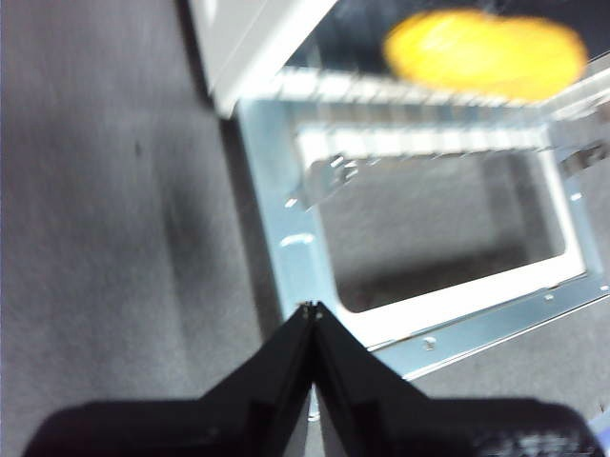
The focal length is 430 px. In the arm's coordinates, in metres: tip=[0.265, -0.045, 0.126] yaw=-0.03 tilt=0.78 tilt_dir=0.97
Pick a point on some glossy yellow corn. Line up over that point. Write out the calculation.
Glossy yellow corn: pixel (521, 57)
Where the gripper would land: (204, 341)
Error right in the image ≈ 0.139 m
Error up in the image ≈ 0.150 m
Image right, in the arm's axes = (cos(yaw), sin(yaw)) = (cos(-0.03), sin(-0.03)) = (1.000, -0.030)
Image up, in the arm's axes = (-sin(yaw), cos(yaw)) = (0.030, 1.000)
Move = error right · image right + error up · image up = 0.139 · (1.000, -0.030) + 0.150 · (0.030, 1.000) = (0.144, 0.146) m
New position = tip + move = (0.265, -0.045) + (0.144, 0.146) = (0.409, 0.101) m
Distance to move = √(0.144² + 0.146²) = 0.205 m
Lined up already (within 0.02 m)? 0.205 ≥ 0.02, so no
